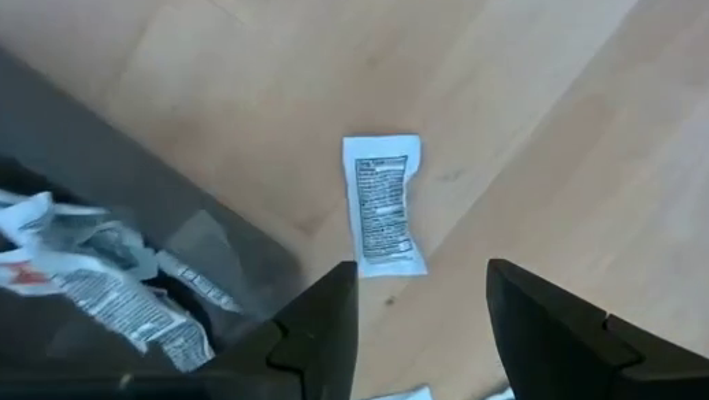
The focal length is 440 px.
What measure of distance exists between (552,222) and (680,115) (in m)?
0.07

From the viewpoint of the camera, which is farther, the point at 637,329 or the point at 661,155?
the point at 661,155

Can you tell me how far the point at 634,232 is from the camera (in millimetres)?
186

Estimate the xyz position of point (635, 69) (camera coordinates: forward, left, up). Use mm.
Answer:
(163, -108, 50)

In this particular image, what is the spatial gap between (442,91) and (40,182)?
0.16 meters

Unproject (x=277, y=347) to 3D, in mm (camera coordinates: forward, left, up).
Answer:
(66, 11, -22)

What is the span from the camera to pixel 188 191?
7.03 inches

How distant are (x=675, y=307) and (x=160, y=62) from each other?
0.24m

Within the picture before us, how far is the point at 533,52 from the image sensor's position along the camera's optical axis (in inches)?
6.36

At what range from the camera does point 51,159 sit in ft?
0.57

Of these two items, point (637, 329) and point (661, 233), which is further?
point (661, 233)

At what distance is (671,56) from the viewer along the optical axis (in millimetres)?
162

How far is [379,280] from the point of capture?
0.19m

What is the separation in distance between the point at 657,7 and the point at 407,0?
3.67 inches

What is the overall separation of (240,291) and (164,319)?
3.0cm

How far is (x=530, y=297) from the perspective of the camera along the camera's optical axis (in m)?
0.08

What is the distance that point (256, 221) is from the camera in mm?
184

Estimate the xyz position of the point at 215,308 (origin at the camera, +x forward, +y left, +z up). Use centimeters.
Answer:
(19.0, 5.8, -4.6)

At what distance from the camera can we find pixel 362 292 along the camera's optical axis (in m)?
0.20

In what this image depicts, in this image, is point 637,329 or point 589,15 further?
point 589,15

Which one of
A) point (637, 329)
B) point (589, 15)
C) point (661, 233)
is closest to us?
point (637, 329)

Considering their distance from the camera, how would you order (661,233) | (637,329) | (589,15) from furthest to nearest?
(661,233), (589,15), (637,329)

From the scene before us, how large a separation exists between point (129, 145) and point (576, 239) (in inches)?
7.36
